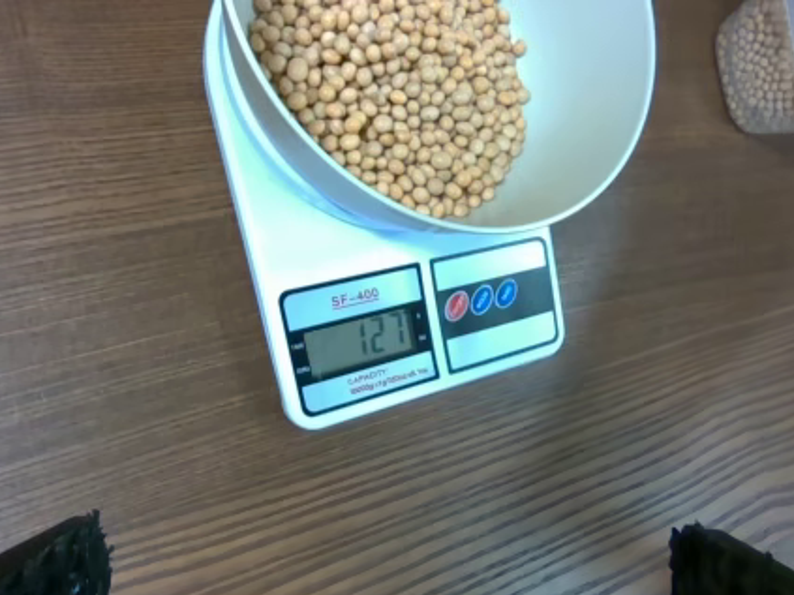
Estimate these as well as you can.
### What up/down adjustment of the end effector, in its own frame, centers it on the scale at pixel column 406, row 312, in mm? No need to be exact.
down by 40 millimetres

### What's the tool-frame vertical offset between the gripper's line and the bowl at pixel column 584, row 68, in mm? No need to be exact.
up by 62 millimetres

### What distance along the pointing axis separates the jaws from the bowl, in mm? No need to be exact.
about 213 millimetres

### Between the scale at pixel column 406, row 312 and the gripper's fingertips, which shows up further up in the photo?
the scale at pixel column 406, row 312

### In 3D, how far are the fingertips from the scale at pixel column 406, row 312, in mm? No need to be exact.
about 189 millimetres

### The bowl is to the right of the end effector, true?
yes

